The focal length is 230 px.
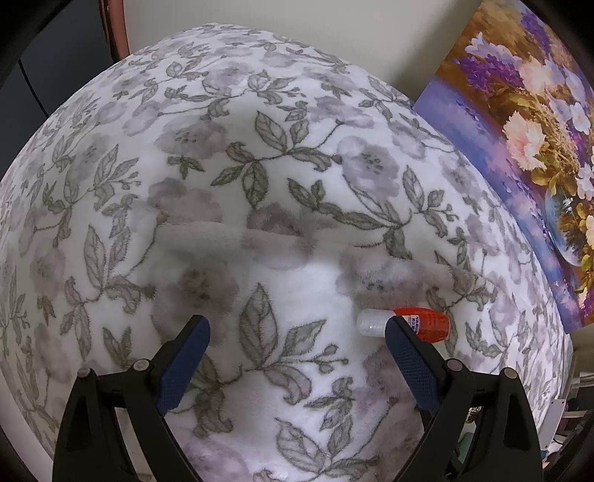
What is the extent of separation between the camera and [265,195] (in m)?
0.165

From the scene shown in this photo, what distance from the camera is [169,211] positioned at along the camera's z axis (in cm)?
14.9

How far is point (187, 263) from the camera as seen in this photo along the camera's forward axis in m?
0.140

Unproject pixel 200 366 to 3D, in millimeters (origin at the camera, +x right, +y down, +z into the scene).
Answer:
(-61, 72, 124)

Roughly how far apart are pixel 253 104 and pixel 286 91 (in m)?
0.047

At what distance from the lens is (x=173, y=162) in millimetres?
162

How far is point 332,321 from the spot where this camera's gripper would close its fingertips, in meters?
0.031

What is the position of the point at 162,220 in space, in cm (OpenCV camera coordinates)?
(-9.4, -2.4, 14.0)

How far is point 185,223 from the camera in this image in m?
0.141

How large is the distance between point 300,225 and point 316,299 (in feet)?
0.174

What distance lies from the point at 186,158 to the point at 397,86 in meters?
0.331

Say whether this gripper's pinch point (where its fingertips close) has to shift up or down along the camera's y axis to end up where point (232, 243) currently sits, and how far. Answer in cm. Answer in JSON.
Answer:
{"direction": "up", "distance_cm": 4.2}

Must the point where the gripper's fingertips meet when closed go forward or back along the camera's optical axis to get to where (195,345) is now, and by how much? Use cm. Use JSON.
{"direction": "back", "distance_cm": 3.8}

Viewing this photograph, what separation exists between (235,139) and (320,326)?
0.167 m

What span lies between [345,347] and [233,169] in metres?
0.157

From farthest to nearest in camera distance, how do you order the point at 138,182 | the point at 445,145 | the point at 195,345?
the point at 445,145
the point at 138,182
the point at 195,345

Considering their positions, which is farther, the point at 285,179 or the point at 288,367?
the point at 285,179

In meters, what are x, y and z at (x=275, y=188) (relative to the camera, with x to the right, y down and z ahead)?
(-0.016, -0.051, 0.168)

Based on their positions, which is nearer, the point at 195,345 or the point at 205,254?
the point at 195,345

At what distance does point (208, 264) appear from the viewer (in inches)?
5.60

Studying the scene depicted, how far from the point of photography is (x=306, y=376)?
133 millimetres

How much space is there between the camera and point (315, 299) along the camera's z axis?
0.149m

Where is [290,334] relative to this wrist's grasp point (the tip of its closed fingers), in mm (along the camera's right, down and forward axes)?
(-3, 16, 9)

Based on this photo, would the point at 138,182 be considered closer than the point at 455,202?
Yes

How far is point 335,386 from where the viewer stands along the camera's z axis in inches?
5.25

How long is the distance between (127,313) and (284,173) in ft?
0.522

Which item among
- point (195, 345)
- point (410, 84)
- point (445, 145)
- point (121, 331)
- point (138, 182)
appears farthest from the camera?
point (410, 84)
